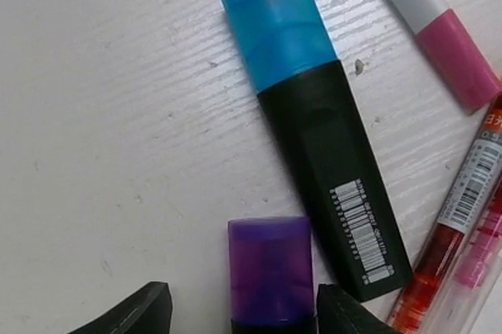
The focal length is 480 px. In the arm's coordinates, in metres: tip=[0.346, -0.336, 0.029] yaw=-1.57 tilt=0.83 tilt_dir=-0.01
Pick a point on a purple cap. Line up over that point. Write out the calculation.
Purple cap: at (272, 270)
Going straight down, the gripper lands at: (241, 292)
Error right in the picture ≈ 0.010 m
Error up in the picture ≈ 0.007 m
Picture right, in the arm's axes = (cos(yaw), sin(yaw)) = (cos(-1.57), sin(-1.57)) = (0.001, -1.000)
Picture up, in the arm's axes = (-sin(yaw), cos(yaw)) = (1.000, 0.001)
Move = error right × picture right + error up × picture up = 0.010 × (0.001, -1.000) + 0.007 × (1.000, 0.001) = (0.007, -0.010) m
New position = tip + move = (0.346, -0.336) + (0.007, -0.010) = (0.353, -0.346) m
Distance to move = √(0.007² + (-0.010)²) = 0.012 m
Lined up to begin with (within 0.02 m)? 0.012 < 0.02, so yes
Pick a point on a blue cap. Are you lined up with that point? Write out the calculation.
Blue cap: at (282, 26)
Going straight down, the gripper lands at: (241, 292)
Error right in the picture ≈ 0.013 m
Error up in the picture ≈ 0.078 m
Picture right, in the arm's axes = (cos(yaw), sin(yaw)) = (cos(-1.57), sin(-1.57)) = (0.001, -1.000)
Picture up, in the arm's axes = (-sin(yaw), cos(yaw)) = (1.000, 0.001)
Move = error right × picture right + error up × picture up = 0.013 × (0.001, -1.000) + 0.078 × (1.000, 0.001) = (0.078, -0.013) m
New position = tip + move = (0.346, -0.336) + (0.078, -0.013) = (0.424, -0.349) m
Distance to move = √(0.078² + (-0.013)²) = 0.079 m
Lined up (within 0.02 m)? 0.079 ≥ 0.02, so no
